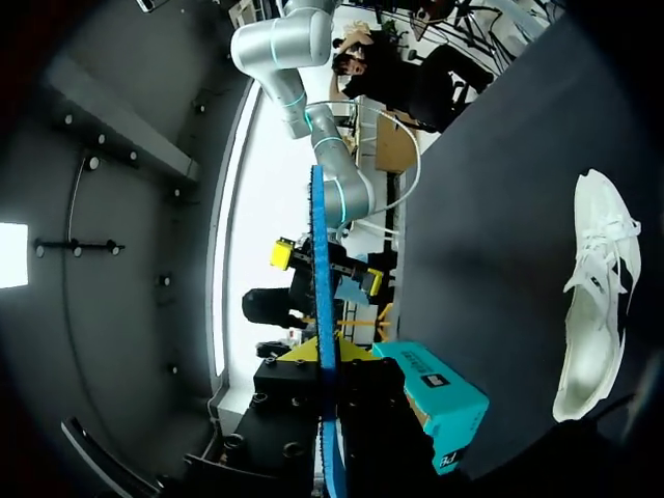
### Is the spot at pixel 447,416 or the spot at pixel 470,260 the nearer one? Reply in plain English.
Out of the spot at pixel 447,416 and the spot at pixel 470,260, closest to the camera is the spot at pixel 447,416.

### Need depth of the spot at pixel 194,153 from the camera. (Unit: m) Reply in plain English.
In this image, the depth of the spot at pixel 194,153 is roughly 2.70 m.

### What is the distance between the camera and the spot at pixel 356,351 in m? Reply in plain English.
The camera's distance to the spot at pixel 356,351 comes out to 0.09 m.

